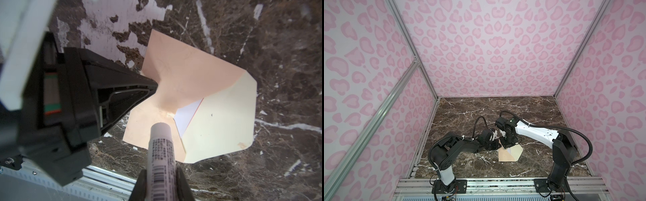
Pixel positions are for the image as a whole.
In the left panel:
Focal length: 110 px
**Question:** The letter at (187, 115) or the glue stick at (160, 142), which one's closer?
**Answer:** The glue stick.

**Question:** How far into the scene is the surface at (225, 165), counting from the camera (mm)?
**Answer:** About 194 mm.

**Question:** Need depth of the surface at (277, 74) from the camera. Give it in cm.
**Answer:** About 12.8 cm.

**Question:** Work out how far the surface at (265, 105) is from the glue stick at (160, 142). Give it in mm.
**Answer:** About 145 mm.

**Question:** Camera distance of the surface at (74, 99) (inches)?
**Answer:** About 2.3 in.

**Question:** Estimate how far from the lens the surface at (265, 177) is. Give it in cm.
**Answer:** About 19.6 cm.

